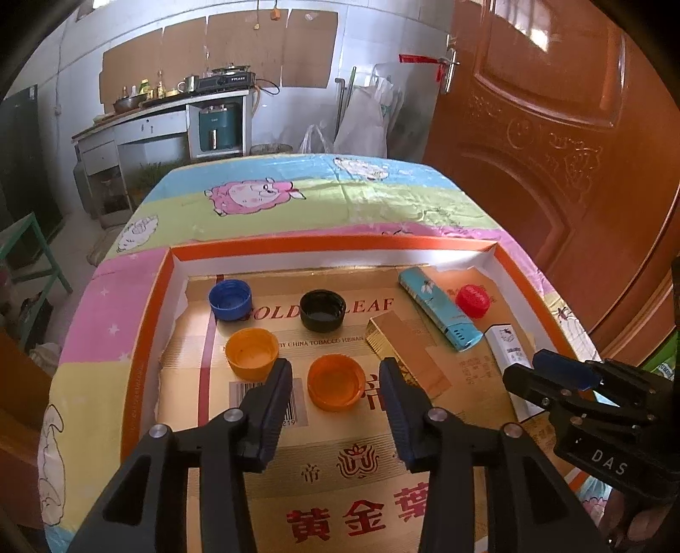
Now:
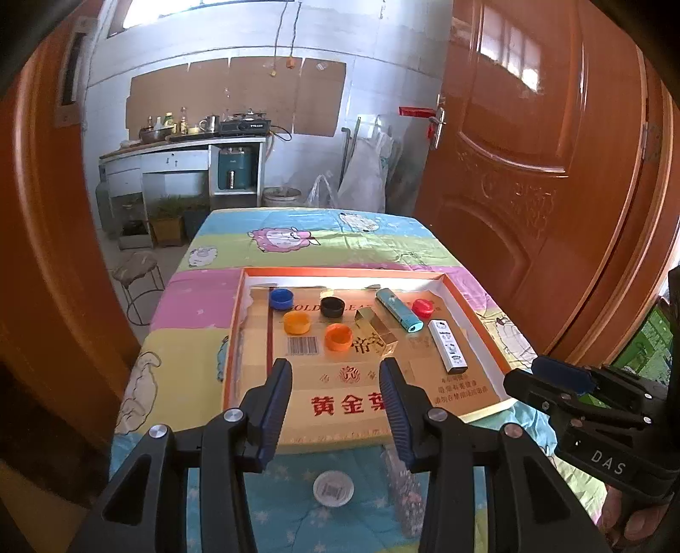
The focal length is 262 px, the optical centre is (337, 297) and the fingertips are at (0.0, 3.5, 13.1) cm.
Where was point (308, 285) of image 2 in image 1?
[281, 269]
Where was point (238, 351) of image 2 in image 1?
[151, 413]
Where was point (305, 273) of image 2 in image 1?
[275, 247]
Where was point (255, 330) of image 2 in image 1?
[183, 368]
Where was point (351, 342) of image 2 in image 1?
[360, 387]
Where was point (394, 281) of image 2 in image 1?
[423, 255]
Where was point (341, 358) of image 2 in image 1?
[341, 426]
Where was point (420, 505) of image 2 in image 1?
out of view
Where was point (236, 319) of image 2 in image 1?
[145, 348]
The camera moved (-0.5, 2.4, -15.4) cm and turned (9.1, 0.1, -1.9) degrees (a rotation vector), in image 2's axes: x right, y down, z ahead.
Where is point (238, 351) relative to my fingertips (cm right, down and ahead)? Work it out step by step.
Match in image 1: (151, 413)
Lens distortion: too large to triangulate
Estimated depth ≈ 25.0 cm
Right of the camera ≈ -10.2 cm
Down from the camera ≈ 5.5 cm
From the fingertips = (right, down, depth) − fingertips = (-10.2, 5.5, 25.0) − (0.0, 3.5, 13.1) = (-10.2, 2.0, 11.9) cm
Is that point where the fingertips would close? no
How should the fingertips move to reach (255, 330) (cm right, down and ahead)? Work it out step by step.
Match in image 1: (183, 368)
Lens distortion: too large to triangulate
Estimated depth ≈ 27.7 cm
Right of the camera ≈ -9.1 cm
Down from the camera ≈ 3.7 cm
From the fingertips = (right, down, depth) − fingertips = (-9.1, 3.7, 27.7) − (0.0, 3.5, 13.1) = (-9.1, 0.2, 14.6) cm
Is that point where the fingertips would close? no
